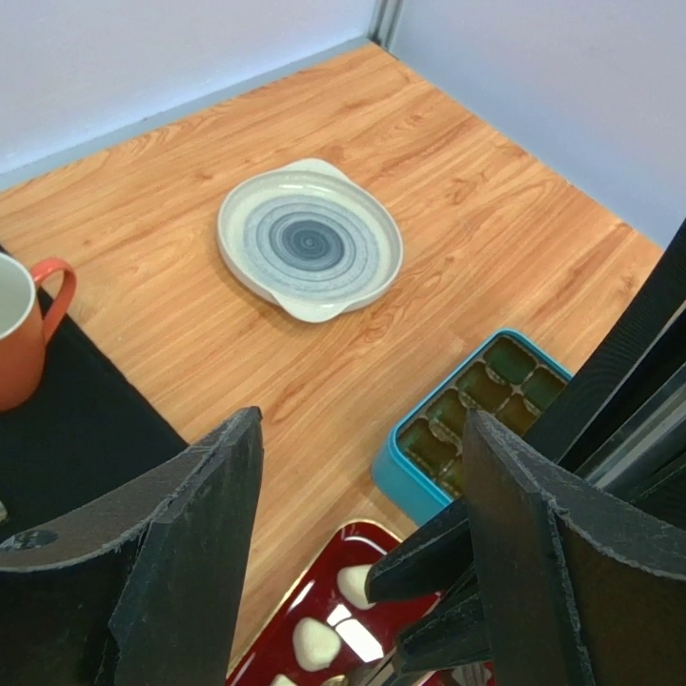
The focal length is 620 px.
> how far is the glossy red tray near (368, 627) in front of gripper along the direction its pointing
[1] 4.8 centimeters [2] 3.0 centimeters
1
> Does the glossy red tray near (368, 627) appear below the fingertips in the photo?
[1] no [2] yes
2
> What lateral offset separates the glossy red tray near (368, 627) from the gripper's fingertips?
right: 0.2 centimeters
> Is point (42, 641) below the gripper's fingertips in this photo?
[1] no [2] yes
2
